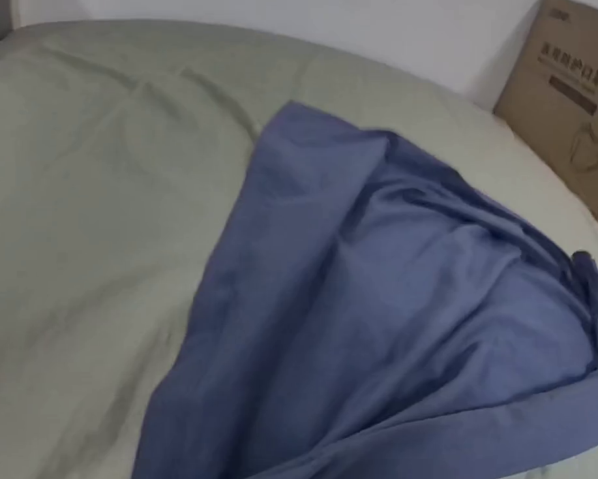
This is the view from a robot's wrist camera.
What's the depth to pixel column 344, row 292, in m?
0.217 m.

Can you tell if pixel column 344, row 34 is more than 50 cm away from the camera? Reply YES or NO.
YES.

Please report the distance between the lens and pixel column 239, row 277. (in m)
0.208 m.

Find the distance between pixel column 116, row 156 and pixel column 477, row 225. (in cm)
My estimate is 33.9 cm.

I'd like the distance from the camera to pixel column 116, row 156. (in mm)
The camera is 291 mm from pixel column 116, row 156.

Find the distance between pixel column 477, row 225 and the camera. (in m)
It's roughly 0.353 m from the lens.

